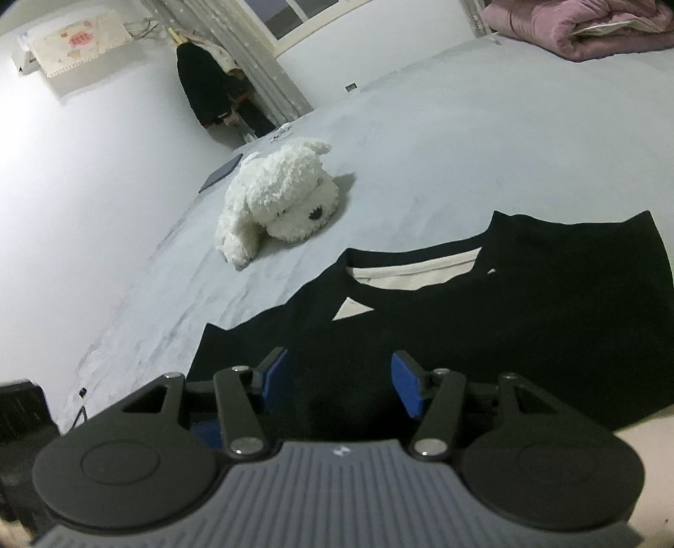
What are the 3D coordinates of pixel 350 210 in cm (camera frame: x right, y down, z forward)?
(1.5, -9.3, 41.2)

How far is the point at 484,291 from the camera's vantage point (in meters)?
0.199

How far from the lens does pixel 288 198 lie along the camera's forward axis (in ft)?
1.301

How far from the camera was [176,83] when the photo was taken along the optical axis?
1897 mm

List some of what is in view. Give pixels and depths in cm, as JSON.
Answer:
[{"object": "black T-shirt", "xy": [505, 337], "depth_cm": 16.0}, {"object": "white toy dog", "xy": [277, 200], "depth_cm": 39.4}, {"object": "bed", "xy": [442, 147], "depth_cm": 39.6}]

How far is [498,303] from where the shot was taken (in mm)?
185

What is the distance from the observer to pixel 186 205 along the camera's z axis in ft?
6.429

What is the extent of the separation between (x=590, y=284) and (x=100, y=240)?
2.023 m

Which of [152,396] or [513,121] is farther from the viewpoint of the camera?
[513,121]

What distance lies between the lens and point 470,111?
43.1 cm

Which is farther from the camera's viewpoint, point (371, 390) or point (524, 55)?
point (524, 55)

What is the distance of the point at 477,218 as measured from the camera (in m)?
0.268

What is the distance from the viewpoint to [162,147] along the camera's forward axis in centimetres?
181.7

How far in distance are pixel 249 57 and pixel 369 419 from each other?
8.356 ft

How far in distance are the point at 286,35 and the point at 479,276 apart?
2.572m

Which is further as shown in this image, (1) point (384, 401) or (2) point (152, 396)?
(1) point (384, 401)

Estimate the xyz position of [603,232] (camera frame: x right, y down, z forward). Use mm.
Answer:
(189, -34, 163)

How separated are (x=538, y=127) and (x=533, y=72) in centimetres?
26.5
